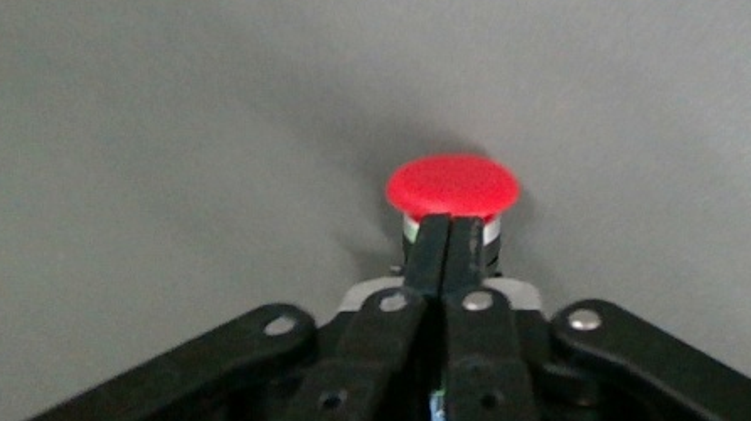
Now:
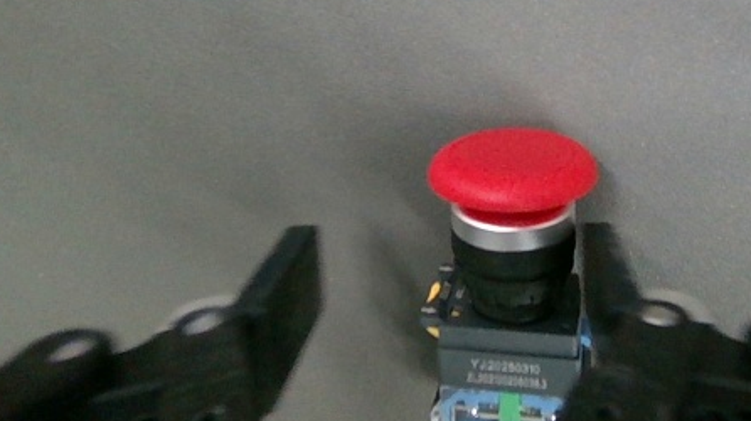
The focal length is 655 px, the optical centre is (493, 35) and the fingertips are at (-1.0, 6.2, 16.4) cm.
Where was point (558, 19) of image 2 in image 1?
[492, 69]
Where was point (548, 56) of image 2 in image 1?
[483, 97]
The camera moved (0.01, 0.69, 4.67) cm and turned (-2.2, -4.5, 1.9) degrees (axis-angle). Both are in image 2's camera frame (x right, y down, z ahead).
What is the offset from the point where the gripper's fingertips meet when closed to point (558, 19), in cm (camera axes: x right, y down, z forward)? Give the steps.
Match in image 1: (492, 69)
Lens distortion: small
With the camera's turn undone = (492, 69) rotated by (2.2, 4.5, -1.9) degrees = (544, 43)
Disparity in y = 43 - 19 = 24 px
Pixels from centre = 43 - 35 = 8 px
Depth = (focal length × move down - pixels from centre × move ahead) / disparity = (655 × 0.69 - 8 × 4.67) / 24 = (451.95 - 37.36) / 24 = 414.59 / 24 = 17.3 cm
Right of the camera = (x - centre x) × depth / focal length = (558 - 493) × 17.3 / 655 = 1.7 cm
Down from the camera = (y - centre y) × depth / focal length = (19 - 35) × 17.3 / 655 = -0.4 cm
From the fingertips = (right, down, depth) - fingertips = (1.7, -0.4, 17.3) - (-1.0, 6.2, 16.4) = (2.7, -6.6, 0.9) cm
Would closing now pinch that exact spot? no
